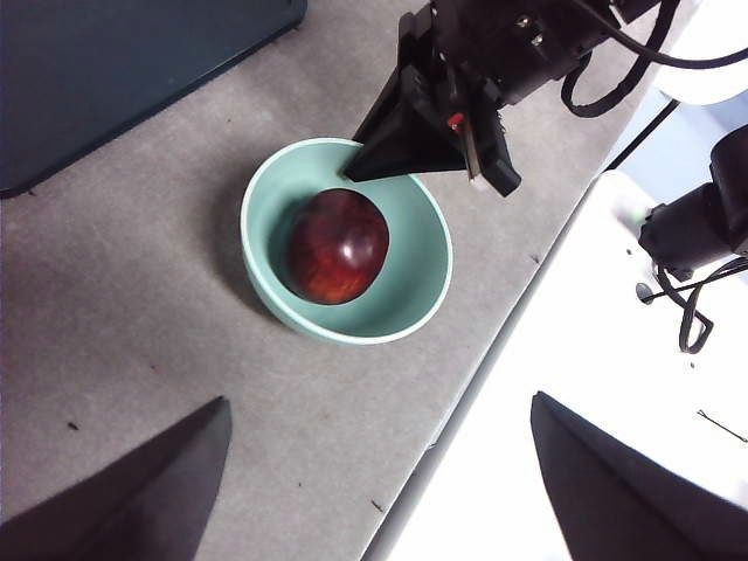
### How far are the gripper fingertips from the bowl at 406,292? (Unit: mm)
190

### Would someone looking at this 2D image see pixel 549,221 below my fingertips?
no

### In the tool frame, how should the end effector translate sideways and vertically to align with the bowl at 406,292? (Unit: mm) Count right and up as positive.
[13, -44]

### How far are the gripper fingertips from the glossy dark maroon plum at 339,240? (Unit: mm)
169

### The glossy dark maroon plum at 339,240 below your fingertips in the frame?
no

